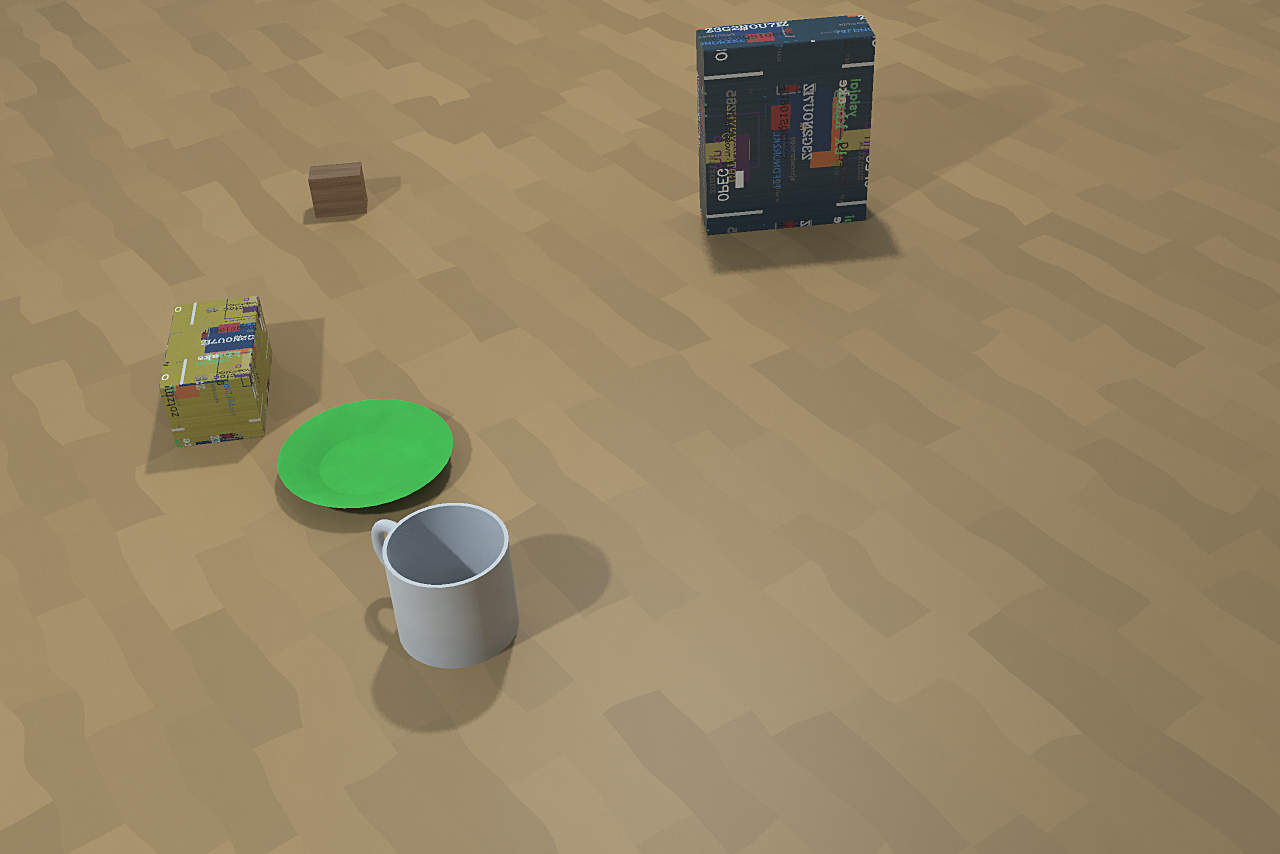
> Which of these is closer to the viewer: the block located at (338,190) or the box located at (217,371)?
The box
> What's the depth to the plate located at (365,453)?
Approximately 1.28 m
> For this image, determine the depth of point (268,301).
Approximately 1.49 m
